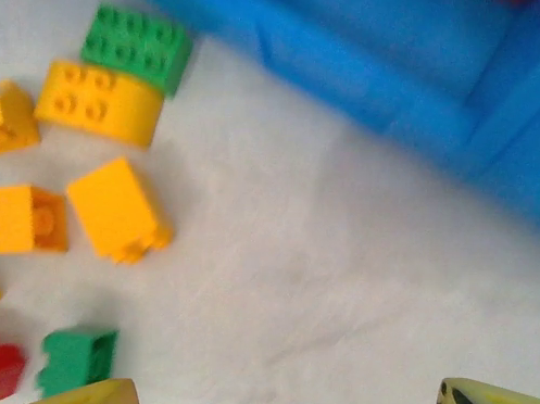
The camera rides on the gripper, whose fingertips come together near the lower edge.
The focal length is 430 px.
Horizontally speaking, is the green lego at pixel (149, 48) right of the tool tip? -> No
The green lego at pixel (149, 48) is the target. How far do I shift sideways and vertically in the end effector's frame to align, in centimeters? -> Left by 7.0 centimeters, up by 6.5 centimeters
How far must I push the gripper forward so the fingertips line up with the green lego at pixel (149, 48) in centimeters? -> About 17.2 centimeters
